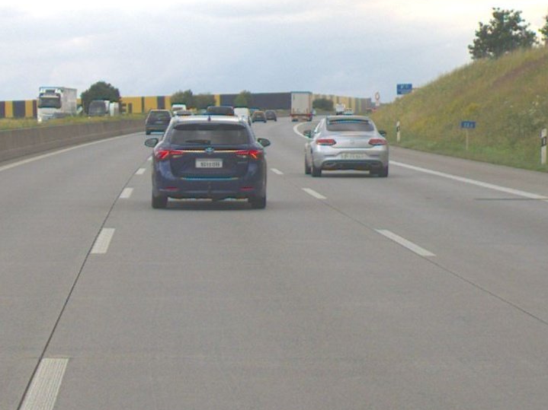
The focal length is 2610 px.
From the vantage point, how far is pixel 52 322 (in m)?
18.5

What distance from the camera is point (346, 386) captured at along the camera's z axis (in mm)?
14283

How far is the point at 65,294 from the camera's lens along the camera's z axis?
21195 millimetres

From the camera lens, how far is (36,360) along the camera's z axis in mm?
15659

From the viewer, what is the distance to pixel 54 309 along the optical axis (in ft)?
64.0

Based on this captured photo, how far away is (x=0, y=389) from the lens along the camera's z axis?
45.9ft

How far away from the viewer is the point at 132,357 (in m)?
15.8
